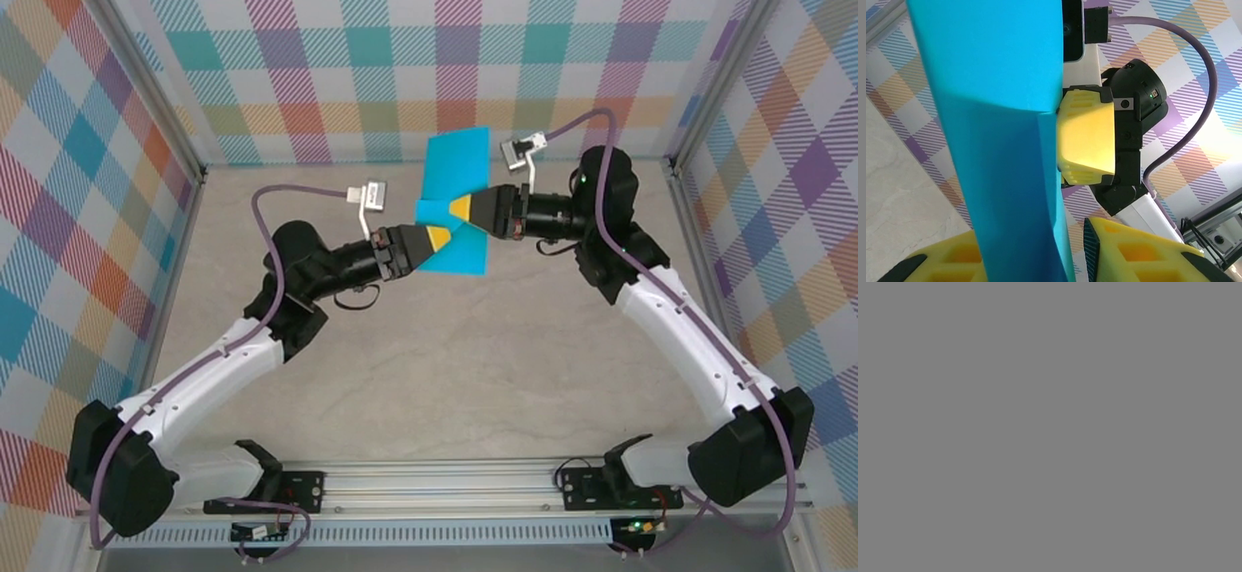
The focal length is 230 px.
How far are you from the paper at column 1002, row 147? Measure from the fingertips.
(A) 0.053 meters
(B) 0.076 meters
A

